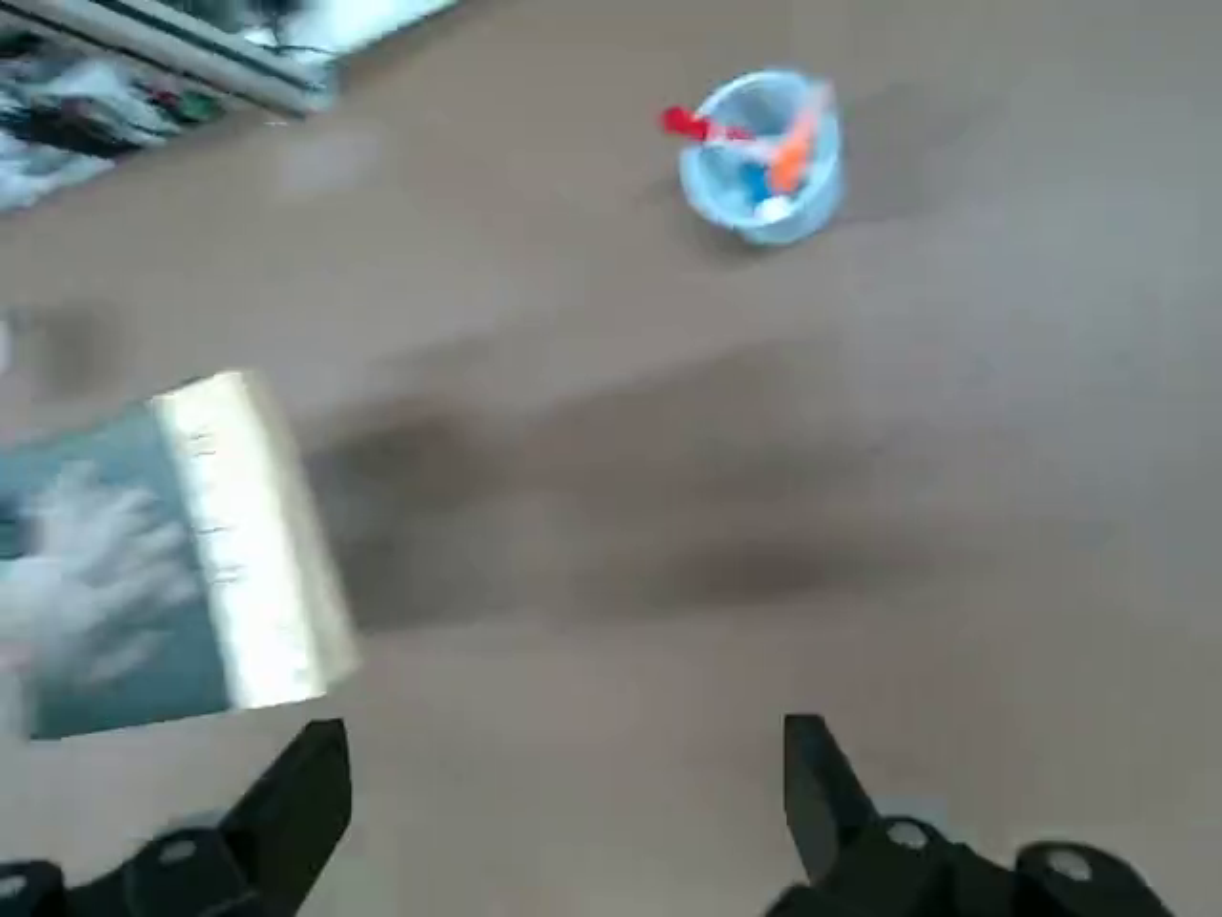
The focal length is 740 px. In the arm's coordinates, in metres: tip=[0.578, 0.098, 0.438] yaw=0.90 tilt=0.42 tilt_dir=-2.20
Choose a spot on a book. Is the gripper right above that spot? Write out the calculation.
Book: pixel (172, 583)
Spot straight below the gripper: (841, 463)
Offset right in the image ~ -0.314 m
Offset up in the image ~ -0.042 m
Image right, in the arm's axes = (cos(yaw), sin(yaw)) = (cos(0.90), sin(0.90)) = (0.622, 0.783)
Image up, in the arm's axes = (-sin(yaw), cos(yaw)) = (-0.783, 0.622)
Move = offset right * image right + offset up * image up = -0.314 * (0.622, 0.783) + (-0.042) * (-0.783, 0.622) = (-0.162, -0.272) m
Target = tip + move = (0.578, 0.098) + (-0.162, -0.272) = (0.416, -0.174) m
Length of the move = sqrt((-0.162)**2 + (-0.272)**2) = 0.317 m
Lined up (within 0.02 m)? 0.317 >= 0.02, so no
